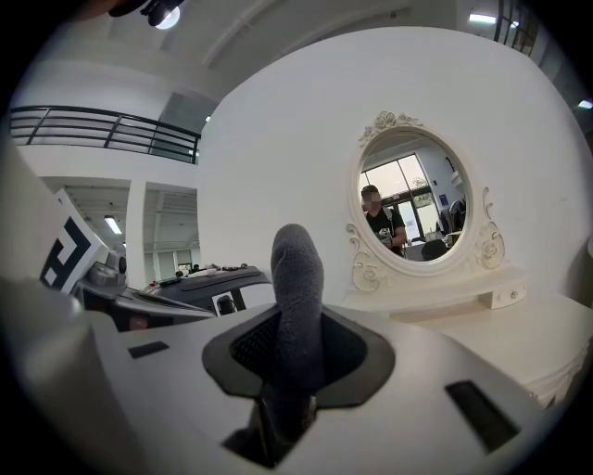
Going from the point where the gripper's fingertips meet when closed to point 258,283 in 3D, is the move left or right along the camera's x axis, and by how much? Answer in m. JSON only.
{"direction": "left", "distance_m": 0.172}

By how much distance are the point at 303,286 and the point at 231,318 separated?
1.98 inches

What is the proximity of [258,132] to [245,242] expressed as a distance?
3.040 feet

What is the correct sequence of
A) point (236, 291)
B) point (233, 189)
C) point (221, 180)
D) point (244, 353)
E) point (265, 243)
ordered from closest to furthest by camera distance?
1. point (244, 353)
2. point (236, 291)
3. point (265, 243)
4. point (233, 189)
5. point (221, 180)

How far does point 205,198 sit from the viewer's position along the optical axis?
1.618 meters

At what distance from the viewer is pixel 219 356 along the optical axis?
4.2 cm

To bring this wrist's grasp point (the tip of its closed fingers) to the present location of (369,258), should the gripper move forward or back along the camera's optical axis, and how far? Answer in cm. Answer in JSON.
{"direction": "forward", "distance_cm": 43.6}

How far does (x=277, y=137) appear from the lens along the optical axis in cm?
86.0

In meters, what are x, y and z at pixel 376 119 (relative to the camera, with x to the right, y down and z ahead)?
(0.341, -0.519, 0.466)

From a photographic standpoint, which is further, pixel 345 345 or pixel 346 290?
pixel 346 290

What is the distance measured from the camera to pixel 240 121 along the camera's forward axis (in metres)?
1.178

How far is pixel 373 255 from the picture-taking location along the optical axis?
0.530 meters

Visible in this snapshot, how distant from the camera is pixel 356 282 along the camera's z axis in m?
0.572

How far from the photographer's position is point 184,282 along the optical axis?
1.307ft

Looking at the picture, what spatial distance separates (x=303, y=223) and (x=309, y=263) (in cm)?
67.5

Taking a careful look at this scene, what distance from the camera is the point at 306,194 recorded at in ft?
2.451

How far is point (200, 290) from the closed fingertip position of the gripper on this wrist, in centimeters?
44.1

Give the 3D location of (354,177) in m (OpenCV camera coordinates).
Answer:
(0.239, -0.257, 0.563)

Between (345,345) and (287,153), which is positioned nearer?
(345,345)

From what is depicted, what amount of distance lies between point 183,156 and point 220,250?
2.127m

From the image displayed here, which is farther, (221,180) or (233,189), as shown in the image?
(221,180)

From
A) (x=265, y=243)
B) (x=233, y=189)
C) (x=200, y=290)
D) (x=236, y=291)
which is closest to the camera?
(x=200, y=290)

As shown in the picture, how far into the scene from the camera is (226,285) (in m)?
0.467

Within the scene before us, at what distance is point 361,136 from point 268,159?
25.43 inches

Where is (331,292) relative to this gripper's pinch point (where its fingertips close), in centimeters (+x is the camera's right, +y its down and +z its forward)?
(16.9, 23.3, 57.3)

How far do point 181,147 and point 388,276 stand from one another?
335.2 centimetres

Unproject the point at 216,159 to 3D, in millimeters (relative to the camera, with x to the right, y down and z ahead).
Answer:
(-1031, -963, 1467)
